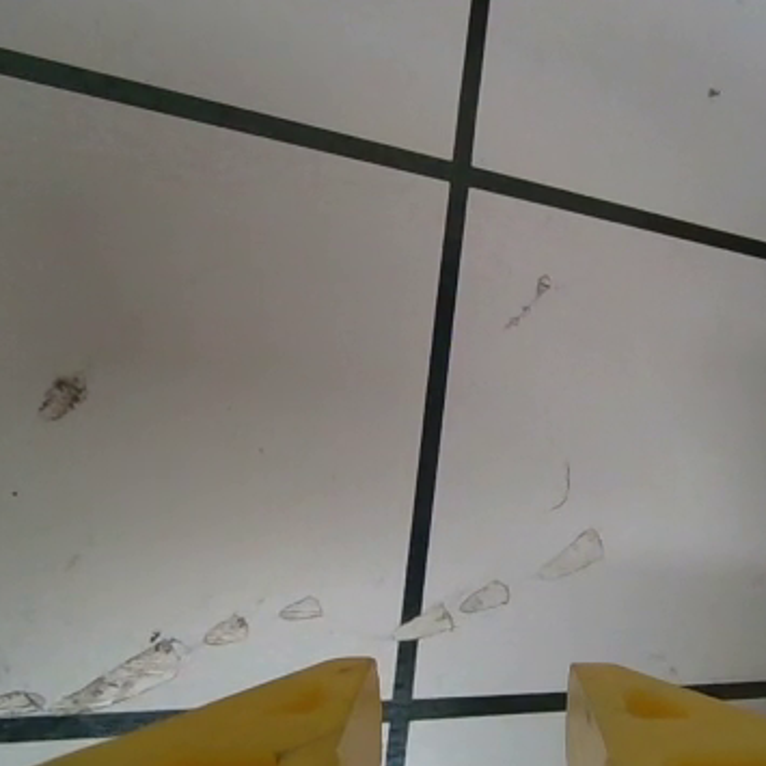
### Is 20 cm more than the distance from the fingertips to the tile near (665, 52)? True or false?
true

